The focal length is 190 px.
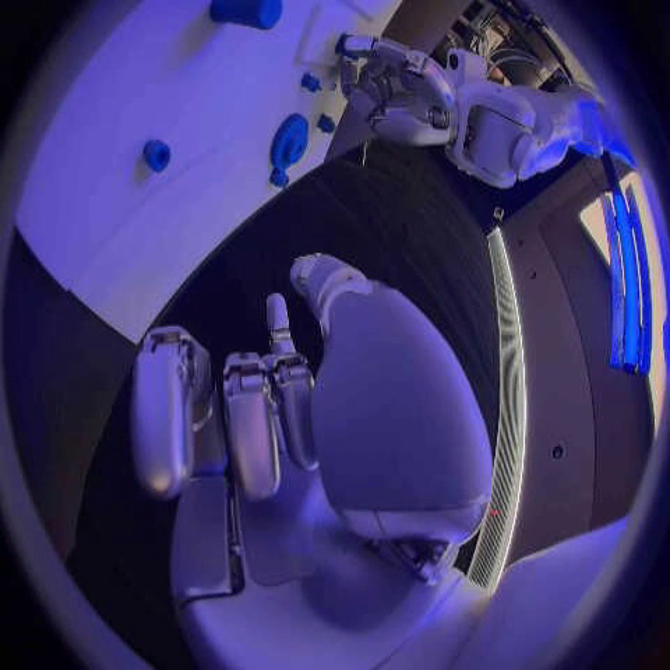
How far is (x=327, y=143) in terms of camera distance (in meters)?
0.277

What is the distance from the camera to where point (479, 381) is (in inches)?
42.94

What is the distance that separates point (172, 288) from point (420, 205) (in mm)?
1470

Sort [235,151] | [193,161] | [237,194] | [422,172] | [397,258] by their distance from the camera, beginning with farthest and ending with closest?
[422,172] → [397,258] → [237,194] → [235,151] → [193,161]

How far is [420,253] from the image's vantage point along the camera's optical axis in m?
1.017

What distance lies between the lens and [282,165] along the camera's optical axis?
196 mm

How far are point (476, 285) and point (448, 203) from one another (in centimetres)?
68.3

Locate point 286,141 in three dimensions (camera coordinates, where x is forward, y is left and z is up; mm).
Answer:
(168, 49, 177)

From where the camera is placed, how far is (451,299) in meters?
1.075

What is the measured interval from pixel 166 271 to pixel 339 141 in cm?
37.6

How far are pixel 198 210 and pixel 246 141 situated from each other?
0.069 metres

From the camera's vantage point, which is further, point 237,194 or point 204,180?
point 237,194

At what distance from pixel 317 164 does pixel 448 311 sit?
41.99 inches

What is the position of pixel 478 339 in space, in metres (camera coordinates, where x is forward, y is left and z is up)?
(1.160, -1.115, -0.029)

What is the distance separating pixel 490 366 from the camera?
1.205 m

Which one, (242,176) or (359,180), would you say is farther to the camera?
(359,180)

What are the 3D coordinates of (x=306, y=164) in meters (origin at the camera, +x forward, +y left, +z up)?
(0.270, 0.041, 0.235)

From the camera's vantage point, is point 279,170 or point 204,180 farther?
point 279,170

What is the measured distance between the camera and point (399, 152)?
1.232 m

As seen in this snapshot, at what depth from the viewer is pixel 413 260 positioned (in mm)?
973

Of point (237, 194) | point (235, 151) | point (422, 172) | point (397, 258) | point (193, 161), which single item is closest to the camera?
point (193, 161)

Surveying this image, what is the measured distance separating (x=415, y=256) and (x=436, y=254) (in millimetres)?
248

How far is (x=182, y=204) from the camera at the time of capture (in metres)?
0.113
